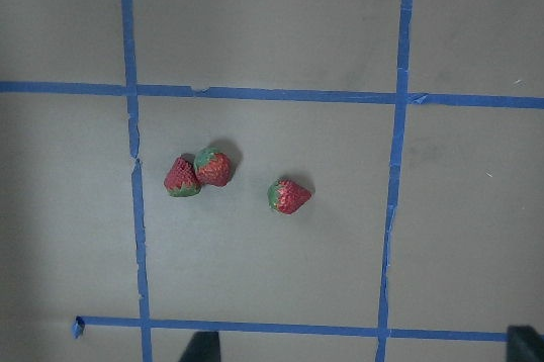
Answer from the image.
How about the strawberry near [286, 196], does it exceed 0.6 inches across? Answer: Yes.
Tell me the distance from the camera to the strawberry near [286, 196]. Answer: I'd say 16.4 inches.
